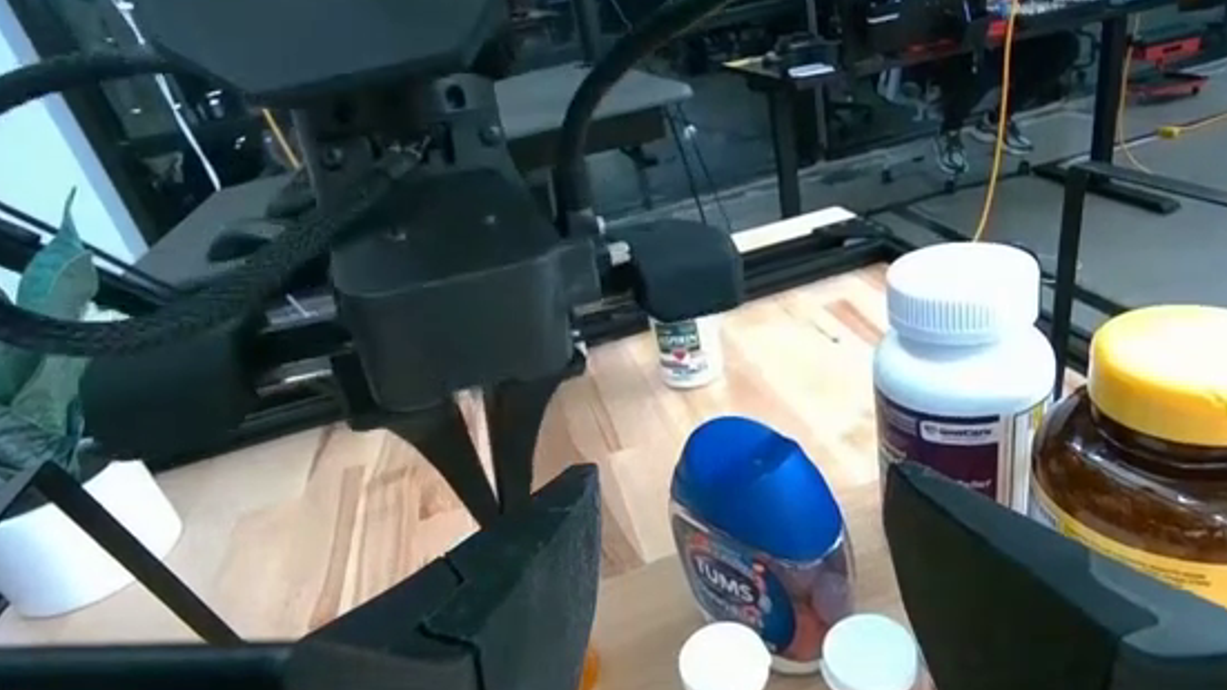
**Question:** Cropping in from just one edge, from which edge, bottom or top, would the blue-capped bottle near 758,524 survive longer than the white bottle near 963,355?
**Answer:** top

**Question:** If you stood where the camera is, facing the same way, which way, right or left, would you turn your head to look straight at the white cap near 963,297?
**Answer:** right

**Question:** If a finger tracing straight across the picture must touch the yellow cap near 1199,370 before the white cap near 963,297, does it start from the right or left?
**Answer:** right

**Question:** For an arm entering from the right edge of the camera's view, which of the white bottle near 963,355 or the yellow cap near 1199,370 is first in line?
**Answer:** the yellow cap

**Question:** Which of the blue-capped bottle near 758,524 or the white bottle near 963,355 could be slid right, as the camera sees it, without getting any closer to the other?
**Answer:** the white bottle

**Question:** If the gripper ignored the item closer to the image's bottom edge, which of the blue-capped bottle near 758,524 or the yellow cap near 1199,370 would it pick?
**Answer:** the yellow cap

